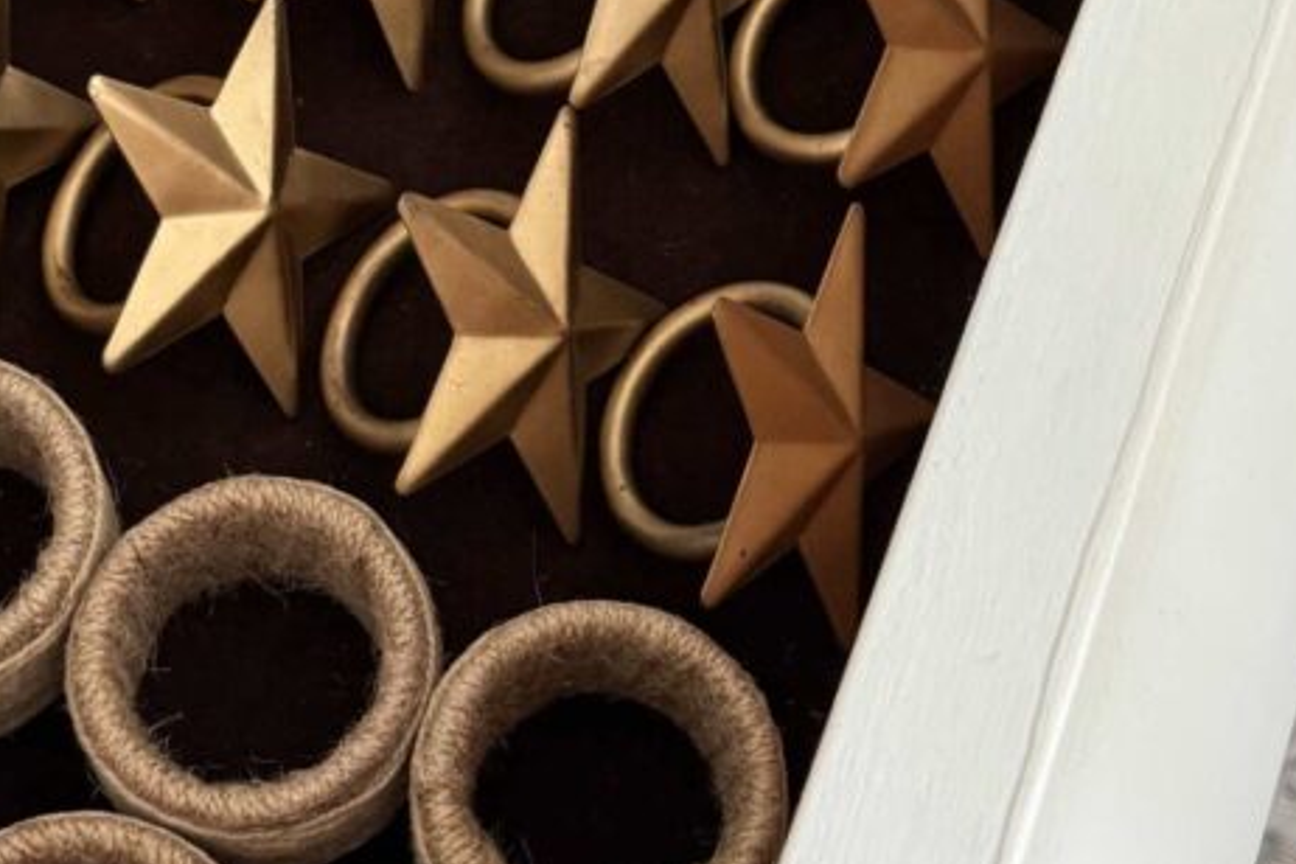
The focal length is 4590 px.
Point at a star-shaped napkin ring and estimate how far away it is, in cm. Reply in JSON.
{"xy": [784, 424], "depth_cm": 63.3}
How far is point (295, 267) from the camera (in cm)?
66.9
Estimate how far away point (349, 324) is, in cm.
67.0
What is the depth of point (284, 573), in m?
0.655
